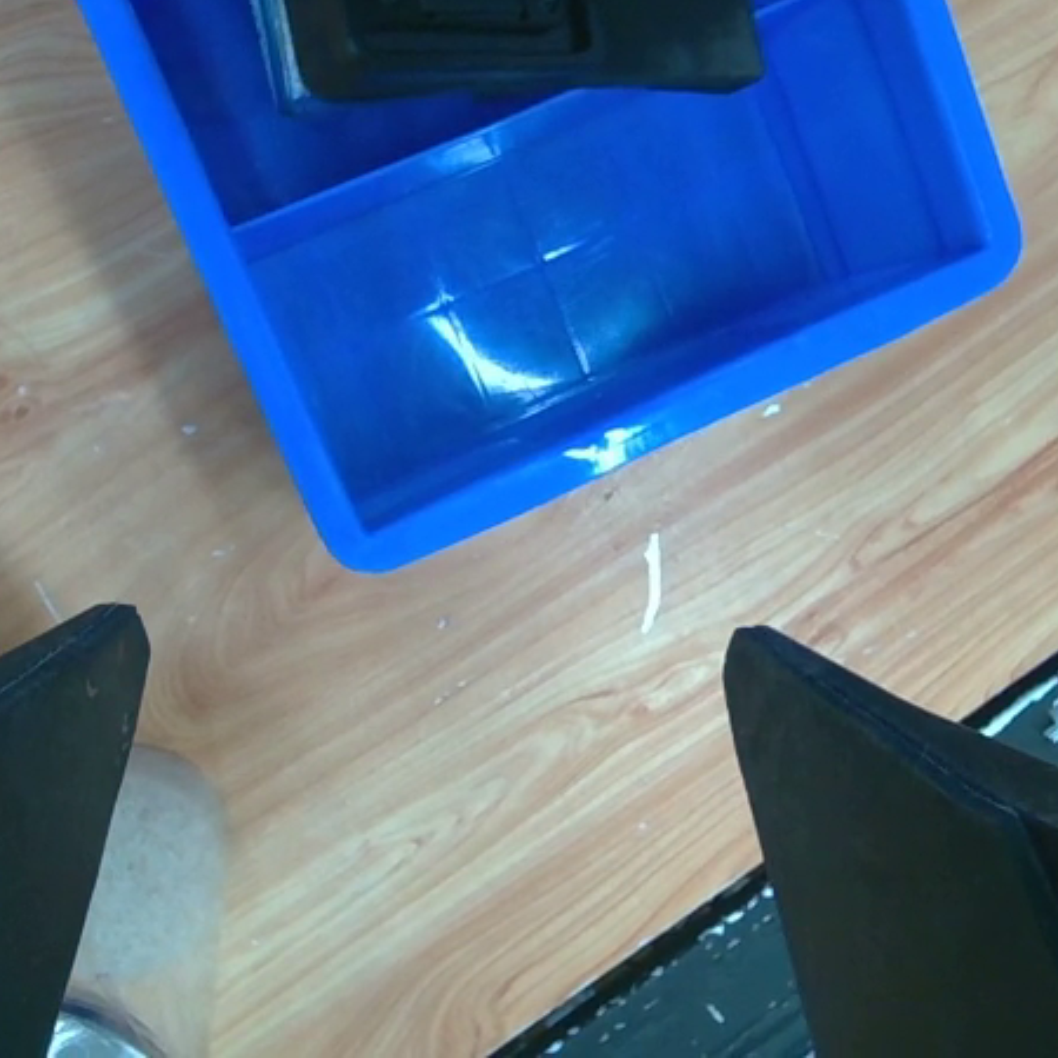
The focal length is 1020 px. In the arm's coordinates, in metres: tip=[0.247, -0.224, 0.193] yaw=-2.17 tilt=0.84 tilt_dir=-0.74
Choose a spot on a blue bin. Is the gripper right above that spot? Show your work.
Blue bin: at (523, 276)
Spot straight below the gripper: (372, 558)
Offset right in the picture: about 0.053 m
Offset up in the picture: about 0.084 m
Picture right, in the arm's axes = (cos(yaw), sin(yaw)) = (cos(-2.17), sin(-2.17)) = (-0.564, -0.826)
Picture up, in the arm's axes = (-sin(yaw), cos(yaw)) = (0.826, -0.564)
Move = offset right * picture right + offset up * picture up = 0.053 * (-0.564, -0.826) + 0.084 * (0.826, -0.564) = (0.039, -0.091) m
Target = tip + move = (0.247, -0.224) + (0.039, -0.091) = (0.286, -0.315) m
Distance to move = sqrt(0.039^2 + (-0.091)^2) = 0.099 m
Lined up (within 0.02 m)? 0.099 >= 0.02, so no
